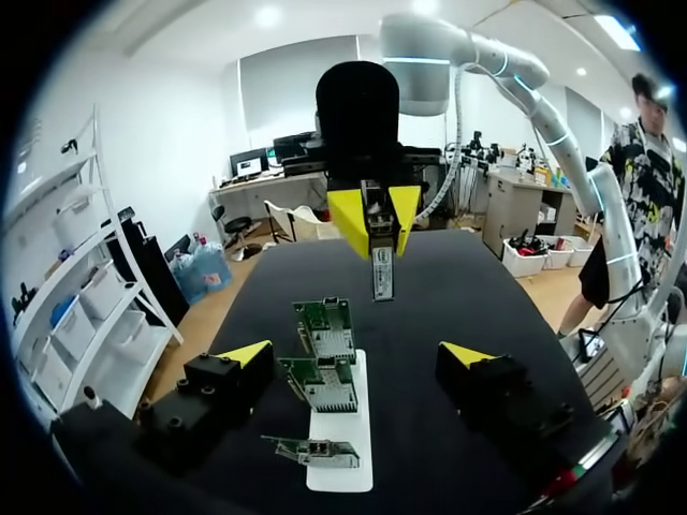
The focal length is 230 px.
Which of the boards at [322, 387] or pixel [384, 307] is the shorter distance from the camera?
boards at [322, 387]
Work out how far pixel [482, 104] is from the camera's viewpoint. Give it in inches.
82.7
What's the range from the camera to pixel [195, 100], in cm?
167.4
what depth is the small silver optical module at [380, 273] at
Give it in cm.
13.3
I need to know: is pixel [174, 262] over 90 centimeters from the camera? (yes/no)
yes
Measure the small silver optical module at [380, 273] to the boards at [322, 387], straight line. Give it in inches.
5.7
